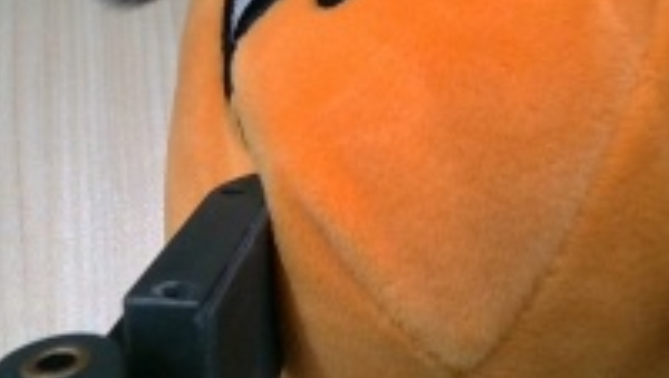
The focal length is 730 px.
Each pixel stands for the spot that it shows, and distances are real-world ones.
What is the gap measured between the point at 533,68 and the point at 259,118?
1.24 inches

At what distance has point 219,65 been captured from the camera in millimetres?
96

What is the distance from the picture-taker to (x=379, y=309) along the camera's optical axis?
0.248 feet

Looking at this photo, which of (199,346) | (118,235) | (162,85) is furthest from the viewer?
(162,85)

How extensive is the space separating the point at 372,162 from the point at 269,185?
14mm

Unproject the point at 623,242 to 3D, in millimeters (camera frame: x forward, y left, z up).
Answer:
(72, -30, -6)

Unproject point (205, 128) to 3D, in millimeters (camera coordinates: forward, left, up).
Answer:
(99, 17, 8)

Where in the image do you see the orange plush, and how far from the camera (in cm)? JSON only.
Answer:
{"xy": [483, 118], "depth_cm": 7.2}

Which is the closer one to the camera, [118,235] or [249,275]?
[249,275]

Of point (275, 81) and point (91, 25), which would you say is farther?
point (91, 25)

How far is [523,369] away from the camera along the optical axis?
0.247 ft

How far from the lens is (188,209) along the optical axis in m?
0.106

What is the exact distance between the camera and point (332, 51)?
8.0 cm

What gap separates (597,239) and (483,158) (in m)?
0.014

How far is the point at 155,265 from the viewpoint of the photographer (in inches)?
2.95

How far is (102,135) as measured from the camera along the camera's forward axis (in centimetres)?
22.5

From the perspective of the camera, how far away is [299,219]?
0.079 meters
